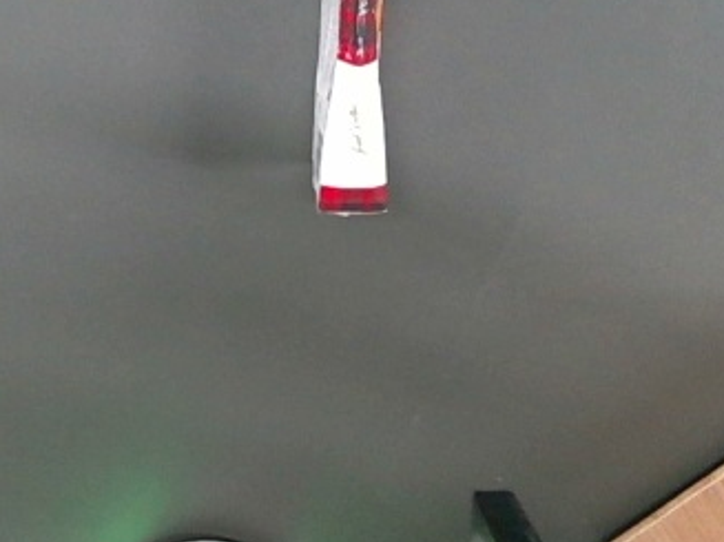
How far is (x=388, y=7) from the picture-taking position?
0.551m

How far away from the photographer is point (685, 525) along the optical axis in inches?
28.57

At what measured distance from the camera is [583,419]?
716 mm

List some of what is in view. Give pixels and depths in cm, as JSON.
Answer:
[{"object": "red cookie box", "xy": [357, 18], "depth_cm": 44.4}]

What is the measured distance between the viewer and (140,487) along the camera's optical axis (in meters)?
0.700

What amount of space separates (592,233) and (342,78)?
0.864ft

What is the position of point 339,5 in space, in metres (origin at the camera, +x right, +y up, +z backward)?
(-0.012, 0.141, -0.450)

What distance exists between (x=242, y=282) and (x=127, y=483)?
20.8 centimetres

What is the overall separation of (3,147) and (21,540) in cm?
34.9

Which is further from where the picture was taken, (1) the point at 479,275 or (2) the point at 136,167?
(1) the point at 479,275

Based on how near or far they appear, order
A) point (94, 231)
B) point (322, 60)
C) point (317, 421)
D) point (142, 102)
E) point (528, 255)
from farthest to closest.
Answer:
1. point (317, 421)
2. point (528, 255)
3. point (94, 231)
4. point (142, 102)
5. point (322, 60)

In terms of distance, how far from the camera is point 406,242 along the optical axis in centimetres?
62.8

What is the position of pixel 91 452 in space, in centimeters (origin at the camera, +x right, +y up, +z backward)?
(-21.7, -14.5, -67.9)

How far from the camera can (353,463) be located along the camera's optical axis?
2.334 feet

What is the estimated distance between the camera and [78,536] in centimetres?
71.5

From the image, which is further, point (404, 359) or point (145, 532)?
point (145, 532)

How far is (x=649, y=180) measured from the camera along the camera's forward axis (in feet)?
2.062

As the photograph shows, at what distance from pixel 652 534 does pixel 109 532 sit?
0.450 m
